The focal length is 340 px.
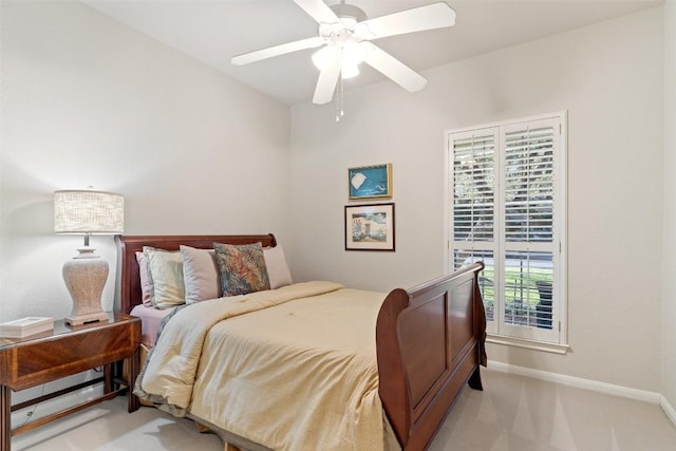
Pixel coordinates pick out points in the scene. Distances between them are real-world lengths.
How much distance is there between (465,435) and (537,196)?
1925 millimetres

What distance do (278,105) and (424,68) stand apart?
1.81 metres

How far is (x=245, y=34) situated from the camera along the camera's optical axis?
9.19 ft

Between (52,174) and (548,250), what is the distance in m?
3.74

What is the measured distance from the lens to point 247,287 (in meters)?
2.81

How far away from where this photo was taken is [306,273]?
167 inches

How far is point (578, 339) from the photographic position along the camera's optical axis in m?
2.73

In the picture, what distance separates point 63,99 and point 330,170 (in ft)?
8.14

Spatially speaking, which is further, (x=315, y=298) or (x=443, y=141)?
(x=443, y=141)

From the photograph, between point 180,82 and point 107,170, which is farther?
point 180,82

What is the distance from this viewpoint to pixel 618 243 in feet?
8.48

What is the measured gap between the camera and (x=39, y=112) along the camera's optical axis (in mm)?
2266

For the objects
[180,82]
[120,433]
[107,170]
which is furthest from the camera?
[180,82]

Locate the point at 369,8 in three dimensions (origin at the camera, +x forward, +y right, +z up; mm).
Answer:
(2473, 225, 1561)

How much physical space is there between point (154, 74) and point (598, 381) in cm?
438

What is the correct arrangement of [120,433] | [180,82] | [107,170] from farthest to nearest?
[180,82], [107,170], [120,433]

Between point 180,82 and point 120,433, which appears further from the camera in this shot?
point 180,82

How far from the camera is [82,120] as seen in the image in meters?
2.48

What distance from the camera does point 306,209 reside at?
14.0 ft

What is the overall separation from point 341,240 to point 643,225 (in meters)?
2.64

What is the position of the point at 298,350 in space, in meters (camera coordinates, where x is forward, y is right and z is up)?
(1.68, -0.19, -0.61)

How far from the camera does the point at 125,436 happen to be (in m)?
2.06

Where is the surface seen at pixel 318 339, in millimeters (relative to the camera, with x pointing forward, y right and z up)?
(1766, -101, -587)
